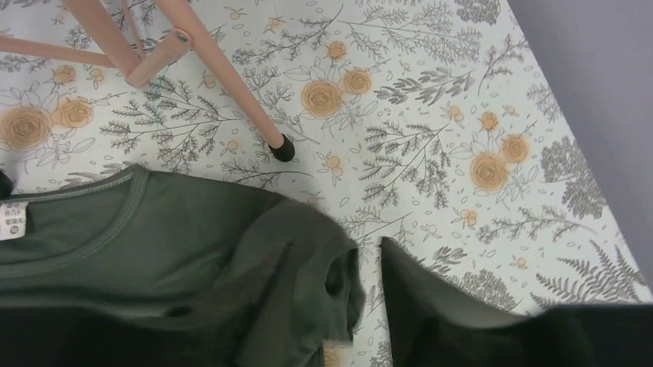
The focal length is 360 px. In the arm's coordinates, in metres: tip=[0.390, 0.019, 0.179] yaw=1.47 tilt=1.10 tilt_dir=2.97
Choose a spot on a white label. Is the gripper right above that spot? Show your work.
White label: pixel (12, 210)
Spot straight below the gripper: (317, 261)
Error right in the image ~ -0.248 m
Error up in the image ~ 0.041 m
Image right, in the arm's axes = (cos(yaw), sin(yaw)) = (cos(1.47), sin(1.47)) = (0.101, 0.995)
Image up, in the arm's axes = (-sin(yaw), cos(yaw)) = (-0.995, 0.101)
Move = error right * image right + error up * image up = -0.248 * (0.101, 0.995) + 0.041 * (-0.995, 0.101) = (-0.066, -0.243) m
New position = tip + move = (0.390, 0.019) + (-0.066, -0.243) = (0.324, -0.224) m
Length of the move = sqrt((-0.066)**2 + (-0.243)**2) = 0.252 m
Lined up (within 0.02 m)? 0.252 >= 0.02, so no
